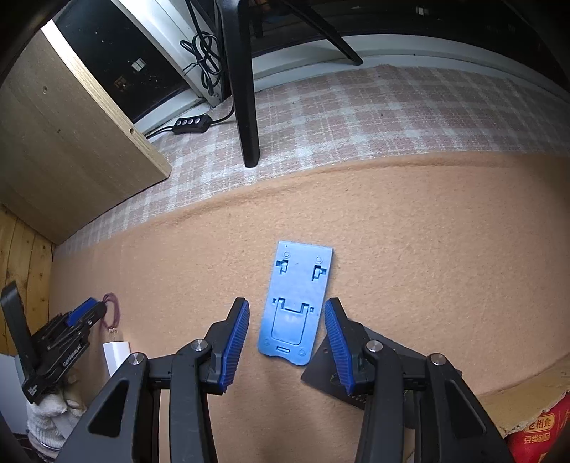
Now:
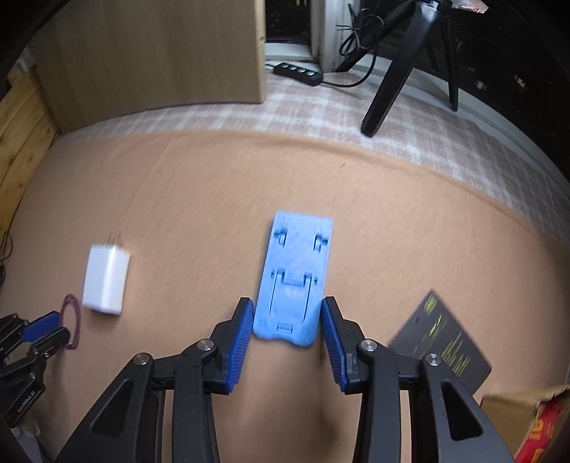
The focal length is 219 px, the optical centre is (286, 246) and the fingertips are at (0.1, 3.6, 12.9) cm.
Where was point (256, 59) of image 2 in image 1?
[138, 149]
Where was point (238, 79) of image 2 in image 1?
[140, 168]
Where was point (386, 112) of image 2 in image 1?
[253, 133]
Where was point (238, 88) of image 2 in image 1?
[145, 174]
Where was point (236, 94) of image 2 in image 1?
[148, 178]
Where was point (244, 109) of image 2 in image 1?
[159, 189]
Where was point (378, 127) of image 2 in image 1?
[256, 151]
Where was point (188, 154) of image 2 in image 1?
[135, 250]
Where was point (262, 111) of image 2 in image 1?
[170, 185]
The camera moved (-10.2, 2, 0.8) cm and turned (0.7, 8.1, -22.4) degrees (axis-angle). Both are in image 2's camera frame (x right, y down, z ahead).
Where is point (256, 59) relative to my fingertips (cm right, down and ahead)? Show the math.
Same point in image 1: (138, 149)
Lens distortion: too large to triangulate
Depth ~ 15.3 cm
Right of the camera ~ -2.9 cm
Down from the camera ~ -18.1 cm
Offset = (right, down, depth) - fingertips = (-2.9, -18.1, 15.3) - (0.1, 3.6, 12.9) = (-3.0, -21.7, 2.4) cm
Between the fingers? no
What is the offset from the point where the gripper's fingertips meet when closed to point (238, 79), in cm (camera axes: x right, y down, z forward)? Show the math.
Same point in image 1: (140, 168)
Lens distortion: too large to triangulate
Depth ~ 17.6 cm
Right of the camera ~ -5.0 cm
Down from the camera ~ -17.4 cm
Offset = (right, down, depth) - fingertips = (-5.0, -17.4, 17.6) - (0.1, 3.6, 12.9) = (-5.1, -21.0, 4.7) cm
Between the fingers? no
